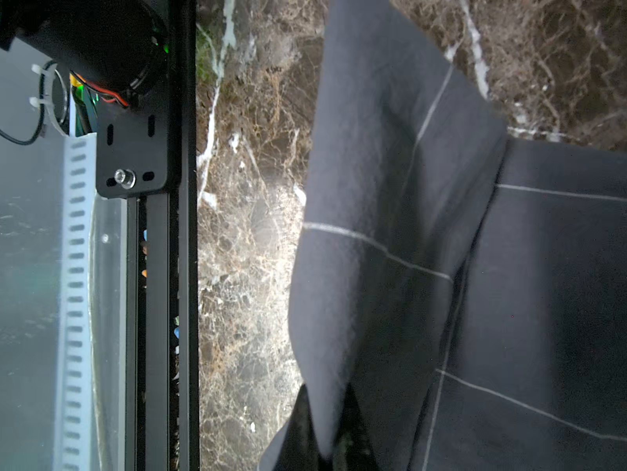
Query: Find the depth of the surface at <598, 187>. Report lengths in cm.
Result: 11.2 cm
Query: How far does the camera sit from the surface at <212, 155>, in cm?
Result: 19.7 cm
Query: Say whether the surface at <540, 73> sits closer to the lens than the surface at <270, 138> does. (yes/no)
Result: yes
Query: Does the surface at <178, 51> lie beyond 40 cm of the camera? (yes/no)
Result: no
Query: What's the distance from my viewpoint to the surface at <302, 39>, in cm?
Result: 17.8 cm
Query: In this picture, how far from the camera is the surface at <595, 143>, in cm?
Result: 12.5 cm
